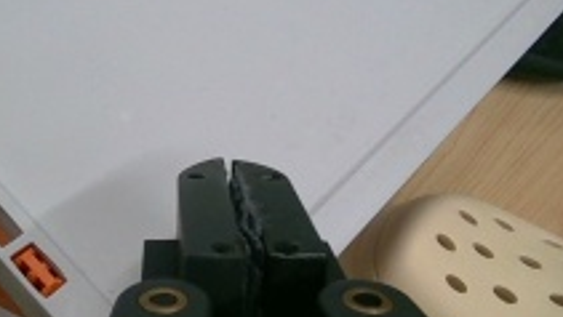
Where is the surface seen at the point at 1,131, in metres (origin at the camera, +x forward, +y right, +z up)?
(0.109, -0.056, 0.006)

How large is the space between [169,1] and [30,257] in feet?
0.244

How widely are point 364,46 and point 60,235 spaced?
94 mm

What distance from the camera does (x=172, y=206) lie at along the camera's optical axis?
10.0 cm

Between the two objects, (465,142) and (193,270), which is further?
(465,142)

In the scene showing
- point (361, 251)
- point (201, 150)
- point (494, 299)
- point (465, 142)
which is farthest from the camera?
point (465, 142)

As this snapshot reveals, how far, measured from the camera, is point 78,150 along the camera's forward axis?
0.372ft

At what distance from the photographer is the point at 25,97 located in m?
0.115

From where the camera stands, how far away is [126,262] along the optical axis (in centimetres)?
9.1

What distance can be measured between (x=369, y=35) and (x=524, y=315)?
0.156 meters

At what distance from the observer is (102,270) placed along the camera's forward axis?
8.9 cm

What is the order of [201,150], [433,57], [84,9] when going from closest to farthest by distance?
1. [201,150]
2. [84,9]
3. [433,57]

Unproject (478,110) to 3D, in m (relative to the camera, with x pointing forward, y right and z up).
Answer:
(0.432, 0.131, 0.032)

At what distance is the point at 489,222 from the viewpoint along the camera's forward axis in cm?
28.8

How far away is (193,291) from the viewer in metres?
0.072

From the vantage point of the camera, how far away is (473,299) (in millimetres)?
258

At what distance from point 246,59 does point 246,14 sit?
1.5 cm

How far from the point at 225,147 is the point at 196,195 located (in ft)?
0.076

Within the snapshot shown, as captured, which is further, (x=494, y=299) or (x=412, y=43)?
(x=494, y=299)

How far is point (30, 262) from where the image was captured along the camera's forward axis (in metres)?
0.094

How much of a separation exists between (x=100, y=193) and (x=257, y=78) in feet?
0.173

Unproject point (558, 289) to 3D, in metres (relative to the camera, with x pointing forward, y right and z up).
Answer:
(0.265, 0.114, -0.056)

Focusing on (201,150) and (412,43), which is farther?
(412,43)
